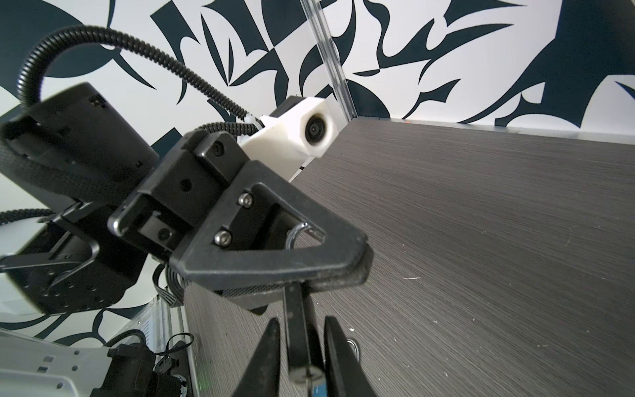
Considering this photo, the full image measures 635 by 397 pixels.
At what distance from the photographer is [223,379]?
0.386 m

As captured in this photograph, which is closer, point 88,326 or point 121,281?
point 121,281

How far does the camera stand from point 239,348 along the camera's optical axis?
408 mm

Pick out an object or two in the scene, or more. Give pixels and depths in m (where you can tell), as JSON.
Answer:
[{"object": "black padlock", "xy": [296, 330], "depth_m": 0.078}, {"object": "silver shackle", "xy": [296, 232]}]

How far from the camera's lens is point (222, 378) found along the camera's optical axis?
0.386 m

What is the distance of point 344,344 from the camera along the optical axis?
75 mm

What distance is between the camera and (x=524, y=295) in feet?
0.879

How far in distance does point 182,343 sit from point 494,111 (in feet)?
2.616

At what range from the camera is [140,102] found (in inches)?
19.24

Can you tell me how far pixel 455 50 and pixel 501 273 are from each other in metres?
0.406

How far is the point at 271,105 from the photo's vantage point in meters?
0.652

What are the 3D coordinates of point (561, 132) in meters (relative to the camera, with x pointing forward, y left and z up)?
(0.391, -0.455, 0.114)

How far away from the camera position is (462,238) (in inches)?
13.51

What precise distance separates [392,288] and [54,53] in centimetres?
40.2

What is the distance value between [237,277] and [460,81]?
0.593 m

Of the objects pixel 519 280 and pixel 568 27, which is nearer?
pixel 519 280

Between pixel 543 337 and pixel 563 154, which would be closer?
pixel 543 337

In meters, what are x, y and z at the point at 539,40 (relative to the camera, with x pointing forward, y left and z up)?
(0.355, -0.377, 0.240)
